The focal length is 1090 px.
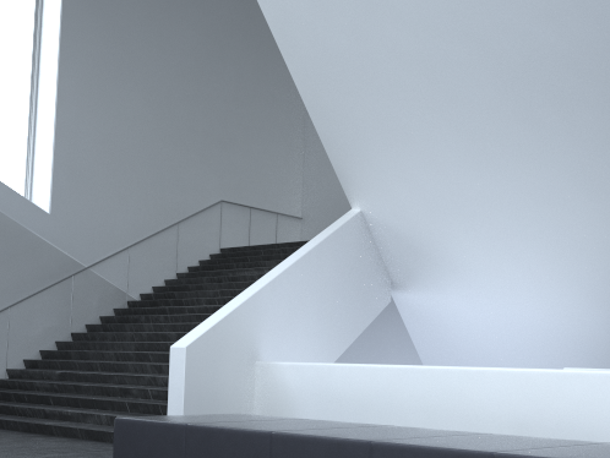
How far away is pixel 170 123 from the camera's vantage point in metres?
23.8

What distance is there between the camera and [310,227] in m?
27.7

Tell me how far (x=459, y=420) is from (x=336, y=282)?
5.82 m

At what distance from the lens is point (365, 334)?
25.9 meters

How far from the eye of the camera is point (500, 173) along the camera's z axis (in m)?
14.9

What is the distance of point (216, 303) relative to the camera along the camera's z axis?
20.2m

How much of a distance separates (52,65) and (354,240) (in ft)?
23.0

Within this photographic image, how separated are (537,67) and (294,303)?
218 inches

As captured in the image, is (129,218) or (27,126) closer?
(27,126)

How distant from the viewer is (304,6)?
15.1 metres

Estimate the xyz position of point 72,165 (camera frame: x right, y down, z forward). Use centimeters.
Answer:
(-441, -121, 2131)

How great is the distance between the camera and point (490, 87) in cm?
1359

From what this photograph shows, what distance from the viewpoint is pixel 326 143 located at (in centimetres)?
1782

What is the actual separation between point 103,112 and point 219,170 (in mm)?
3856

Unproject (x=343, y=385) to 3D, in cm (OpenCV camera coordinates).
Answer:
(49, 197, 1373)

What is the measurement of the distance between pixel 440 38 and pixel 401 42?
78 centimetres

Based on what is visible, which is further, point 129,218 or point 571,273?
point 129,218

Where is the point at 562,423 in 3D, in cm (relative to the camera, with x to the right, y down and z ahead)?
(270, 204, 1117)

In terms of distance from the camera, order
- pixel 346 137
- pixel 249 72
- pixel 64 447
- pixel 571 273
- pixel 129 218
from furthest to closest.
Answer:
pixel 249 72, pixel 129 218, pixel 346 137, pixel 571 273, pixel 64 447

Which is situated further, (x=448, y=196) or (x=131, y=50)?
(x=131, y=50)

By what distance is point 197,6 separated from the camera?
2473 centimetres

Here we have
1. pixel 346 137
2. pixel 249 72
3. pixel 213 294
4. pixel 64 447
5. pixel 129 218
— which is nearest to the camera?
pixel 64 447

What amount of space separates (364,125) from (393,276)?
434 cm
